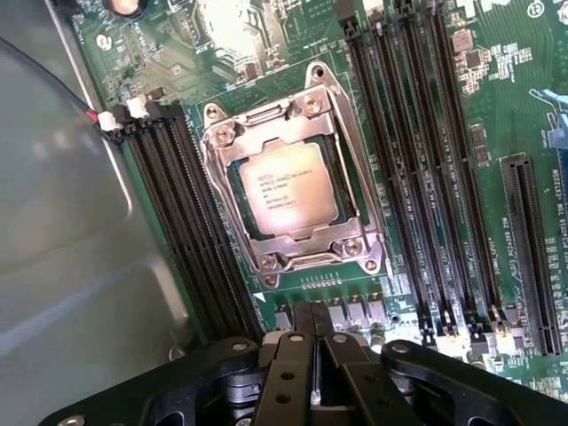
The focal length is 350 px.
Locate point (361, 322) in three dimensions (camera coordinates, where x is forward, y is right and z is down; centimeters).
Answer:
(18.5, 4.1, 5.6)

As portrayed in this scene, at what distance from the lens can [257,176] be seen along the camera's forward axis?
17.1cm

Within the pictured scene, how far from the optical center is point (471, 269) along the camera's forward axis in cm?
15.9

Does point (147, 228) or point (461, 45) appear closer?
point (461, 45)

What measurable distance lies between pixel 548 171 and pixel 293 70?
0.115 meters

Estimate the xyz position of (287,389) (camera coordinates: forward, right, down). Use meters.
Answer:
(0.080, 0.001, 0.039)

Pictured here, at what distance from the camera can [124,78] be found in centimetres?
18.5

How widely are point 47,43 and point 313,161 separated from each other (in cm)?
14.6

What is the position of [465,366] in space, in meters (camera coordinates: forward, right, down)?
(0.092, 0.048, 0.040)

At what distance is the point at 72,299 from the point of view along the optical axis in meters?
0.158

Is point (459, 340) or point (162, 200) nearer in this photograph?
point (459, 340)

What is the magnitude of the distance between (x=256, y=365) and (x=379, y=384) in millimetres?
39

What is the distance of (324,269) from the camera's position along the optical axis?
0.601 feet

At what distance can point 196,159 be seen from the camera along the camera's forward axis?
0.184 meters

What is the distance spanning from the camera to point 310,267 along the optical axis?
183 mm

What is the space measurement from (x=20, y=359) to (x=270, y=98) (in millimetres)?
151

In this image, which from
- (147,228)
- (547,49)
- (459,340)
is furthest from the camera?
(147,228)

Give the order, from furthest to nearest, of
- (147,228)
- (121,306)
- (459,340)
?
(147,228), (121,306), (459,340)

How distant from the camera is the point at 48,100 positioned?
167mm

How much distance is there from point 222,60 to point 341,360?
142mm

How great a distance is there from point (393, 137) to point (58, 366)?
0.174m

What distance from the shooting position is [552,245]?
148mm
